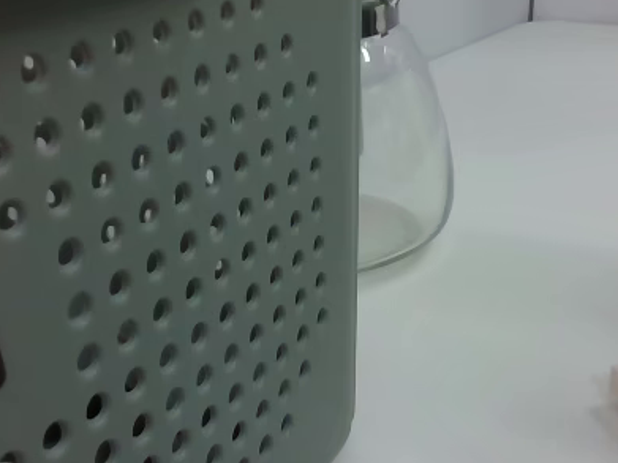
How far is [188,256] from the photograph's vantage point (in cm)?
19.1

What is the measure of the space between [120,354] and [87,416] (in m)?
0.013

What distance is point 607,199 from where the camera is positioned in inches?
18.74

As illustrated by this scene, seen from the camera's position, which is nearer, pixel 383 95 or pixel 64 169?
pixel 64 169

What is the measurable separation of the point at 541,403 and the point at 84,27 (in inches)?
8.31

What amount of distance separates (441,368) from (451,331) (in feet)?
0.093

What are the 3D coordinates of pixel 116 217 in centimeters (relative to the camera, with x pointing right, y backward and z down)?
(-3.4, -17.1, -0.3)

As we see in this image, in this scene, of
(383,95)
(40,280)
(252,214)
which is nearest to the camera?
(40,280)

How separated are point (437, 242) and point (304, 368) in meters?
0.203

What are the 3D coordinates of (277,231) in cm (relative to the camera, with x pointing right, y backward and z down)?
(-0.7, -22.1, 0.0)

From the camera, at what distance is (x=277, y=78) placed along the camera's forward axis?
209 millimetres

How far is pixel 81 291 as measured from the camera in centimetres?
16.6

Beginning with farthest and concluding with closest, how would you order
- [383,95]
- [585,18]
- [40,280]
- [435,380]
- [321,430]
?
[585,18] > [383,95] > [435,380] > [321,430] > [40,280]

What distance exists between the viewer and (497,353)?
0.344 m

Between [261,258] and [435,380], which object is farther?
[435,380]

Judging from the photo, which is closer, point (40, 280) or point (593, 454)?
point (40, 280)

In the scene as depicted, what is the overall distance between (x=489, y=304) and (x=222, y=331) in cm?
19.6

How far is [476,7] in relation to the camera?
807mm

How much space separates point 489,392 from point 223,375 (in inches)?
5.42

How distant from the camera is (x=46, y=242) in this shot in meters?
0.157

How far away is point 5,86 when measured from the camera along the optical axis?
0.145m

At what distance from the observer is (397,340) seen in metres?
0.356

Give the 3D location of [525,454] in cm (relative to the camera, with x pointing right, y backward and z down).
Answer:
(6.5, -28.7, 6.7)
